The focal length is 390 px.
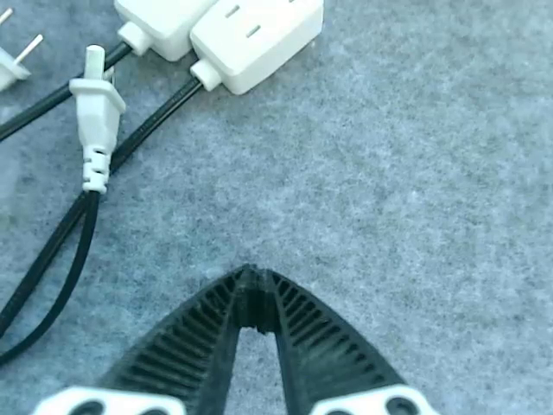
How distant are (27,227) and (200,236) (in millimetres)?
64

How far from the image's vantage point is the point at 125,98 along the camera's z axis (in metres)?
0.157

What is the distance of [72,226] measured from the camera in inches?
5.75

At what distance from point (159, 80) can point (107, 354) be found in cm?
10.6

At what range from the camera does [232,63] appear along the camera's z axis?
0.142m

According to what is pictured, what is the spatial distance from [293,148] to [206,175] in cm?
3.6

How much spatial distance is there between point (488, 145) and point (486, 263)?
47 mm

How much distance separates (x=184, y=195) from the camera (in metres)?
0.151

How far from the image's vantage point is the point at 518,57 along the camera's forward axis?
165 mm

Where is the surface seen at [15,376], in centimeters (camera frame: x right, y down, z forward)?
(-9.4, 5.9, 13.5)

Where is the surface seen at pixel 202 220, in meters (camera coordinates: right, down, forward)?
(-0.031, 0.005, 0.149)

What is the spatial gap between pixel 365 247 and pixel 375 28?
93 millimetres

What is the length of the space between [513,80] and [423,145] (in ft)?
0.161

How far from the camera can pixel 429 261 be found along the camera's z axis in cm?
14.7

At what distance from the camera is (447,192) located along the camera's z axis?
152 mm

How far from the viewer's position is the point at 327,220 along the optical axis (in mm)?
150

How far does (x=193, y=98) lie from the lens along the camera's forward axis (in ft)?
0.519

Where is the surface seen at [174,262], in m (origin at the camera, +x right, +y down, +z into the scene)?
(-0.041, 0.020, 0.146)
